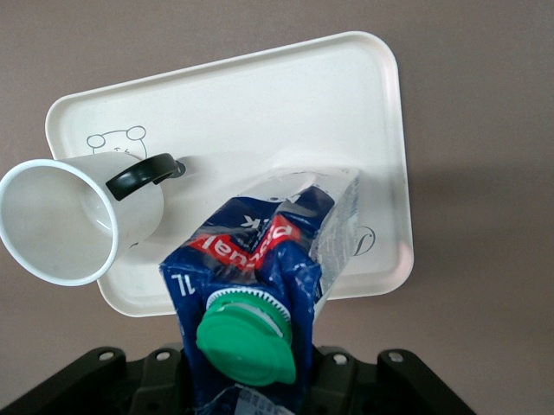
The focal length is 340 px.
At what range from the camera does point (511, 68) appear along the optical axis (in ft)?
0.824

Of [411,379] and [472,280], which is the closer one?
[411,379]

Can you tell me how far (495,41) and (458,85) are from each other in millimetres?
38

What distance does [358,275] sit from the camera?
310mm

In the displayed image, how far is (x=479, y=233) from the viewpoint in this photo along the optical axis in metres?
0.287

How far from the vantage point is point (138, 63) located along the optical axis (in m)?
0.287

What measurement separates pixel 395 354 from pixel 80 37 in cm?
33.8

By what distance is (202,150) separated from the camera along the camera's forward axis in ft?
0.981

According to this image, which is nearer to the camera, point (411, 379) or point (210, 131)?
point (411, 379)

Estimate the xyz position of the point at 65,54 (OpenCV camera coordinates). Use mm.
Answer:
(-189, -136, 293)

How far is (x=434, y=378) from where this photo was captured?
9.6 centimetres

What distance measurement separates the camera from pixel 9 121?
317mm

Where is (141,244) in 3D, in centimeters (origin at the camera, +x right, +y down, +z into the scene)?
(-13.8, 3.5, 33.4)

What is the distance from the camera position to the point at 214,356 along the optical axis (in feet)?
0.318

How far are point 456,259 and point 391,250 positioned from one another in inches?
2.29

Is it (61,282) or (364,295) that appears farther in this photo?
(364,295)

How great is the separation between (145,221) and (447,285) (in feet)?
0.899

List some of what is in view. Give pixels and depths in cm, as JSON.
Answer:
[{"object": "milk", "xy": [267, 251], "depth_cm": 9.9}]
